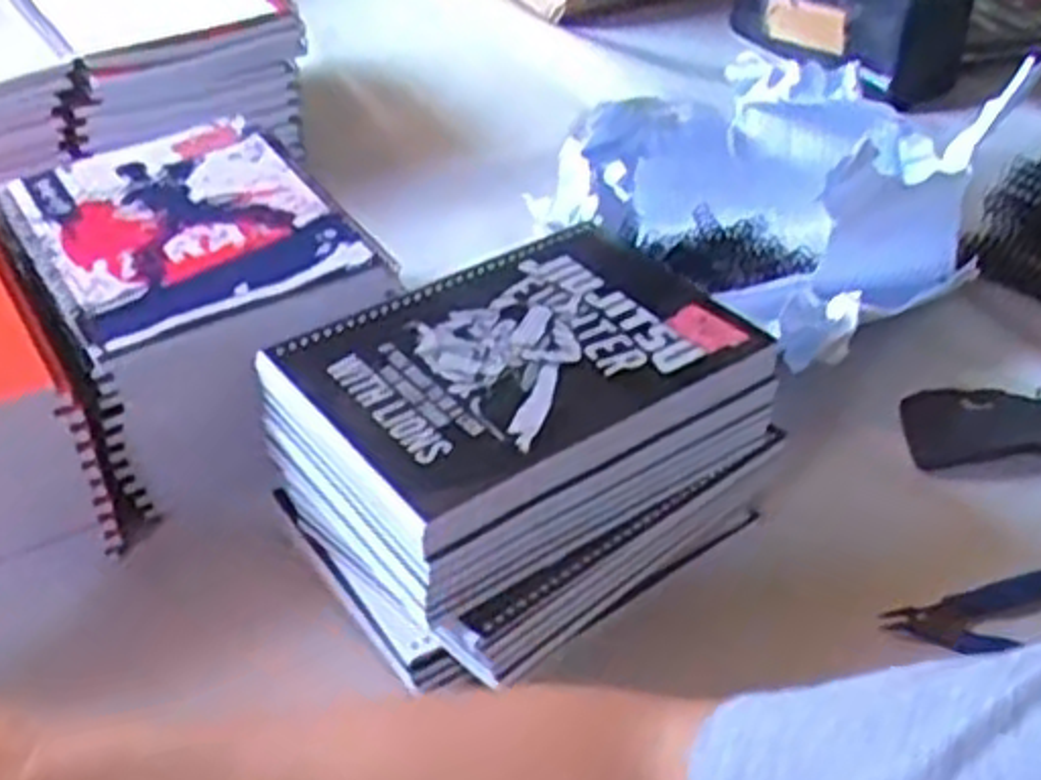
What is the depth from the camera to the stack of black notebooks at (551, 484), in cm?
57.5
